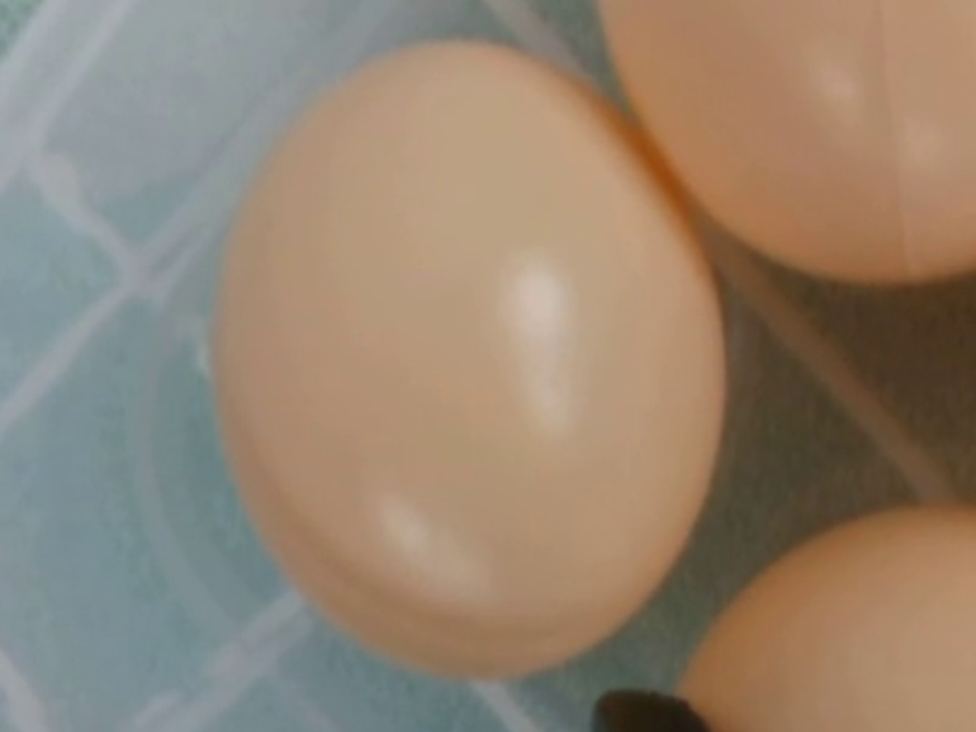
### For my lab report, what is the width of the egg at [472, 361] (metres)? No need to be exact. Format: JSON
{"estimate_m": 0.04}

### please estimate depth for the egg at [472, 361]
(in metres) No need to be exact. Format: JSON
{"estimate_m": 0.10}

